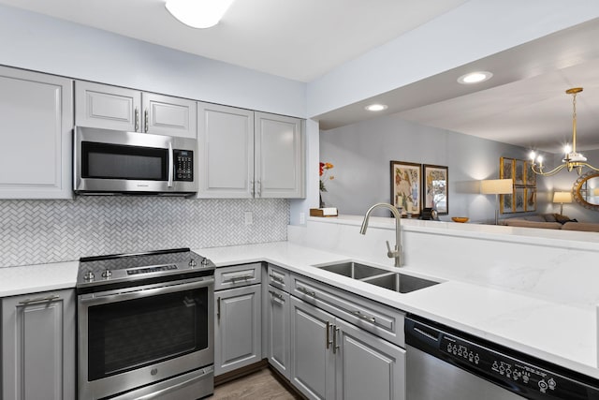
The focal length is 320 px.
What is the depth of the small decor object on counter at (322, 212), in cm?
283.8
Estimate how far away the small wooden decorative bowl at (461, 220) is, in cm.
417.2
